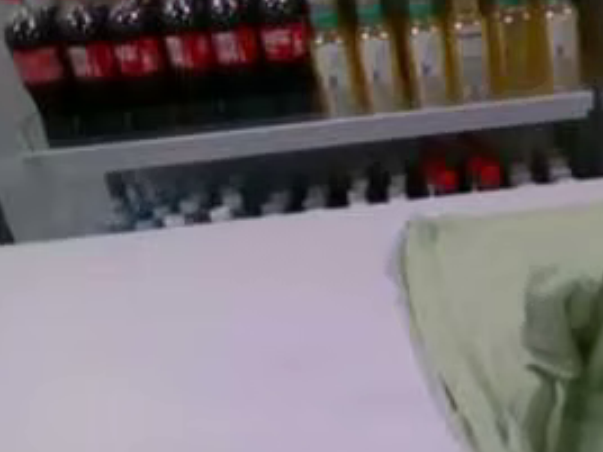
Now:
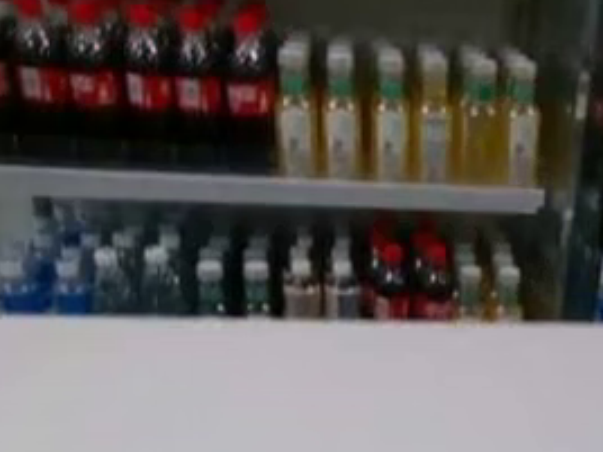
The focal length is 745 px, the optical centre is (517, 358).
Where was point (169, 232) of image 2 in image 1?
[231, 193]
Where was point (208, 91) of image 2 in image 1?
[243, 40]
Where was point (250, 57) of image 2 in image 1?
[279, 0]
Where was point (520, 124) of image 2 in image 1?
[558, 24]
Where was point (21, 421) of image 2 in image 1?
[64, 322]
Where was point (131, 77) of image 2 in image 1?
[170, 39]
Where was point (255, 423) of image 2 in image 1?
[282, 299]
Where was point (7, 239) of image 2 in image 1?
[88, 221]
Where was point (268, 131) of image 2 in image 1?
[307, 73]
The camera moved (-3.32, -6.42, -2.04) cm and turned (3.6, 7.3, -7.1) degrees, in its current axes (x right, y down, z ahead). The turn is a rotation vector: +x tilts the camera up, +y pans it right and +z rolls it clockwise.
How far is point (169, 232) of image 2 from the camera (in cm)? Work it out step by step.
In image 1: (231, 193)
Lens distortion: small
Corrected for the turn = (231, 193) rotated by (-3.6, -7.3, 7.1) degrees = (142, 192)
Parallax in y = 192 - 232 = -40 px
Pixels from centre = 192 - 358 = -166 px
Depth = (focal length * move down - pixels from centre * move ahead) / parallax = (745 * (-6.42) - (-166) * (-2.04)) / (-40) = (-4782.9 - 338.64) / (-40) = -5121.54 / (-40) = 128.0 cm
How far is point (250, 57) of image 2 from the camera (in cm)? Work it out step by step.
In image 1: (279, 0)
Lens distortion: small
Corrected for the turn = (279, 0) rotated by (-3.6, -7.3, 7.1) degrees = (224, 8)
Parallax in y = 8 - 57 = -49 px
Pixels from centre = 8 - 358 = -350 px
Depth = (focal length * move down - pixels from centre * move ahead) / parallax = (745 * (-6.42) - (-350) * (-2.04)) / (-49) = (-4782.9 - 714) / (-49) = -5496.9 / (-49) = 112.2 cm
